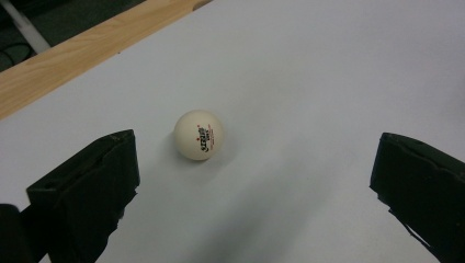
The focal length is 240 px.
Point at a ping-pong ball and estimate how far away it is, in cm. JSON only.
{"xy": [199, 137], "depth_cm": 17.5}
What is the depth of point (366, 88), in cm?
24.6
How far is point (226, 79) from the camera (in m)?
0.251
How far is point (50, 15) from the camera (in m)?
1.343
